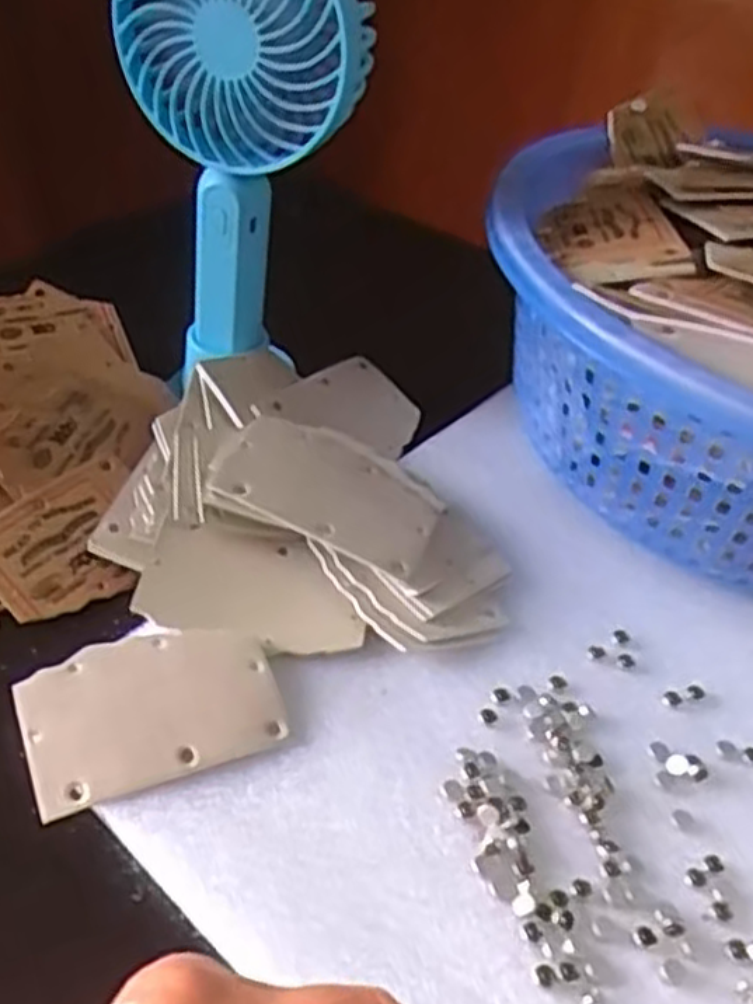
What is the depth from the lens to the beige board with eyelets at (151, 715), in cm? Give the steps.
Edge pixels: (24, 754), (272, 670)
Real size across the line of sight ≈ 8.8 cm
Apparent size = sqrt((272 - 24)^2 + (754 - 670)^2) = 262 px
Focal length ≈ 980 px
Distance from the camera = focal length * real size / apparent size = 980 * 8.8 / 262 = 32.9 cm
